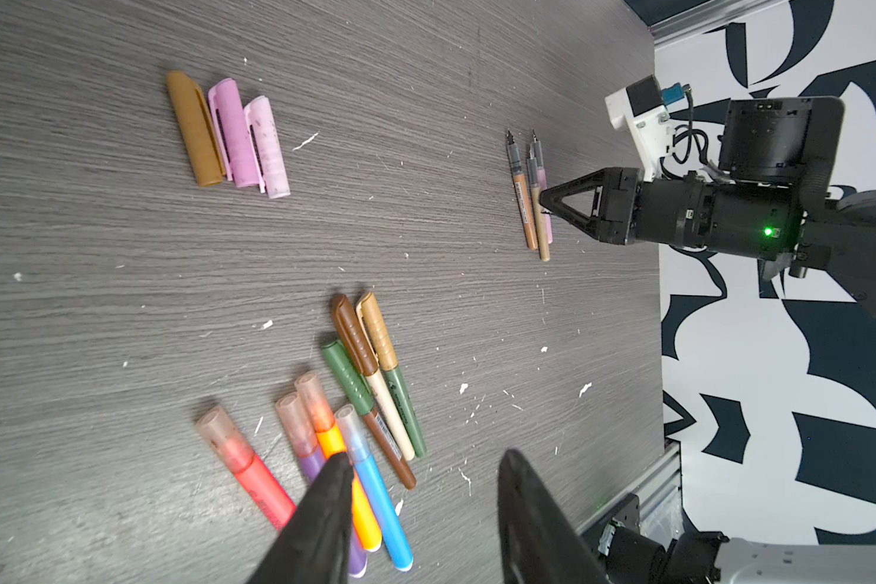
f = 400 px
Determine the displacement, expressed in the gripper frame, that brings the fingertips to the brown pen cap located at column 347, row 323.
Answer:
5.0 centimeters to the left; 7.8 centimeters down; 16.4 centimeters forward.
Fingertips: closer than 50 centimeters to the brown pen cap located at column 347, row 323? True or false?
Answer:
True.
